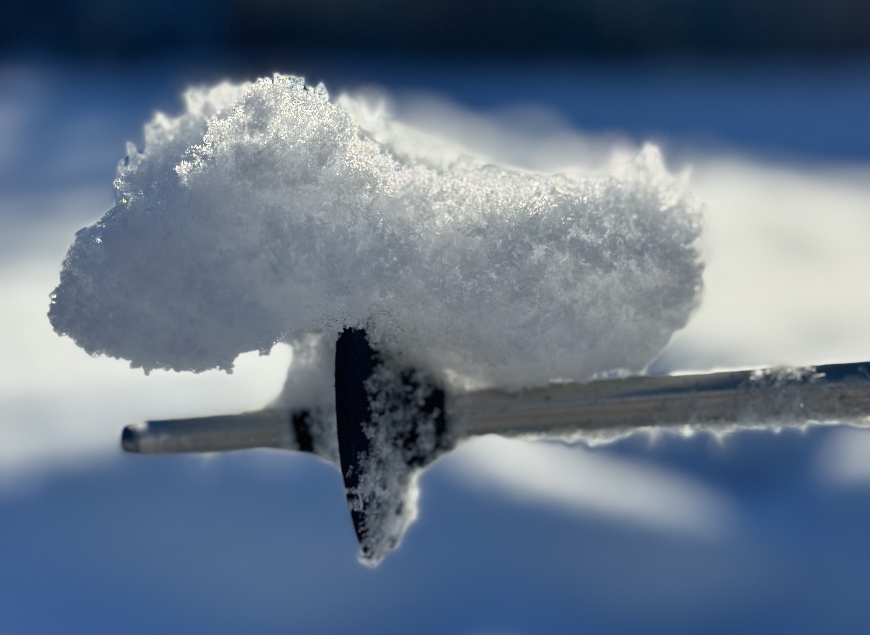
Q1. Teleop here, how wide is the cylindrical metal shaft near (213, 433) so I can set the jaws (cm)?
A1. 0.8 centimeters

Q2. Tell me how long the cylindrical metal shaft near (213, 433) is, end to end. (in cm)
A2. 4.3 centimeters

